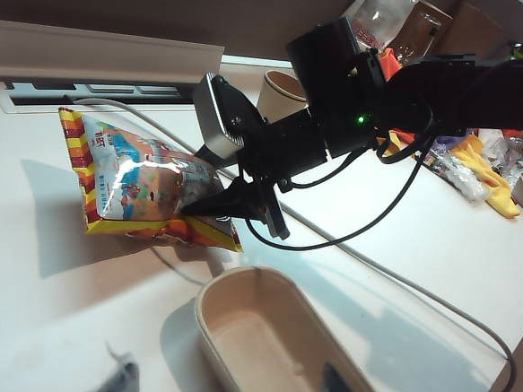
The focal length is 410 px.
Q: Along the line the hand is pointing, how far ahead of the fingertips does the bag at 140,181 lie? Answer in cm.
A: 23.6 cm
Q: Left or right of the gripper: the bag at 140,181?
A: left
